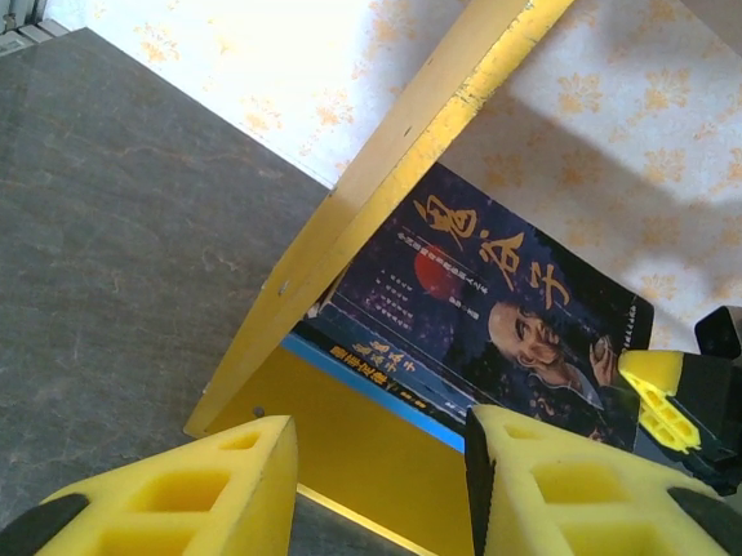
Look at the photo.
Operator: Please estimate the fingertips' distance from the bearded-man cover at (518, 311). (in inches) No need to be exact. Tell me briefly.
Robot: Something like 10 inches.
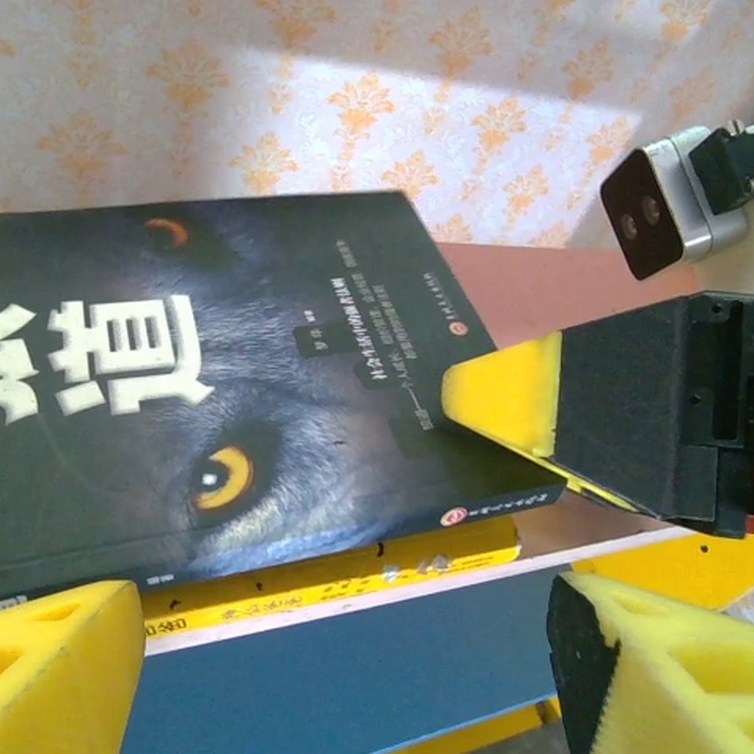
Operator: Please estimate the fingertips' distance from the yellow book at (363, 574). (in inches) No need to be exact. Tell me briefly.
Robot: Something like 4 inches.
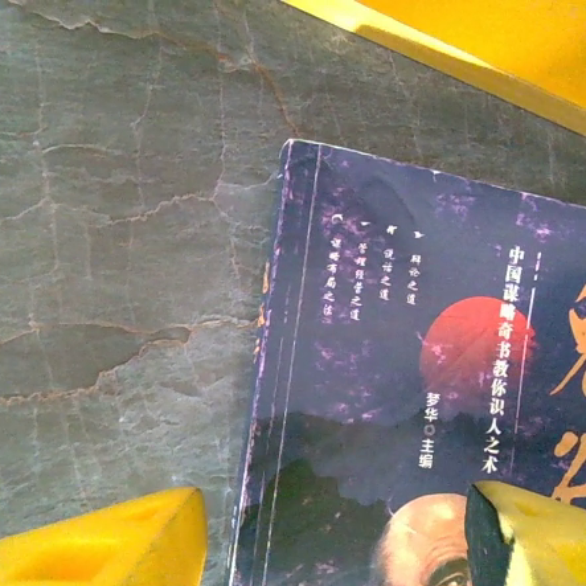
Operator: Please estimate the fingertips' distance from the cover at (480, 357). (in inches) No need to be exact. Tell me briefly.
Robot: Something like 3 inches.
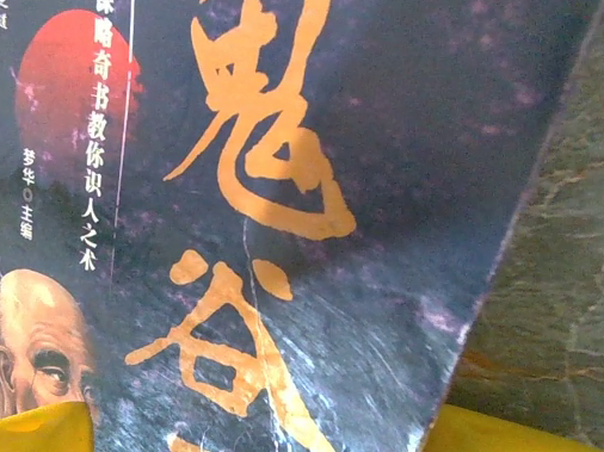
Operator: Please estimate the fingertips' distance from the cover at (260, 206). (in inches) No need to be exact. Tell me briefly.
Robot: Something like 2 inches.
